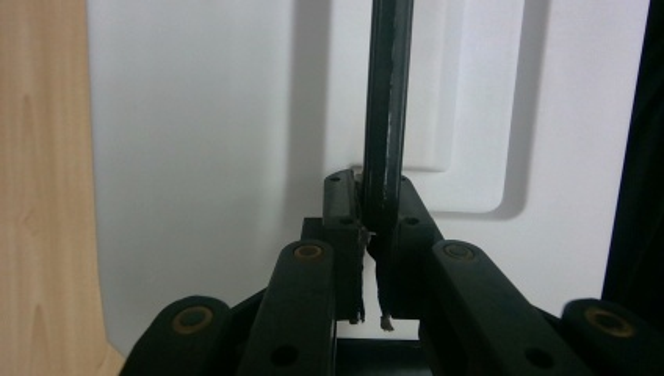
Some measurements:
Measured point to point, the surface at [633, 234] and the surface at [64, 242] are 52.0cm apart.
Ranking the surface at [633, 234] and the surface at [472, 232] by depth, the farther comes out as the surface at [633, 234].
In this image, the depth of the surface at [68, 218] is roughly 28.1cm.
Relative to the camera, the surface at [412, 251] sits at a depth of 8.0cm.
